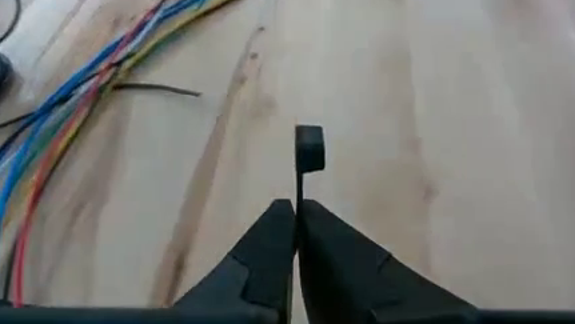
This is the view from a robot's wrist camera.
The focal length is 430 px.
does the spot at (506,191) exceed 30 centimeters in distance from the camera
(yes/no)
No.
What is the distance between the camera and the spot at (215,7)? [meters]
0.280 meters.
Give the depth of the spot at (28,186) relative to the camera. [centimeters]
19.4 centimeters.
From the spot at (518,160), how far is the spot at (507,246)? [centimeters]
4.3 centimeters.
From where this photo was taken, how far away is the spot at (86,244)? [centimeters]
17.4 centimeters.
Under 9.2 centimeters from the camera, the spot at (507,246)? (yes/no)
No.
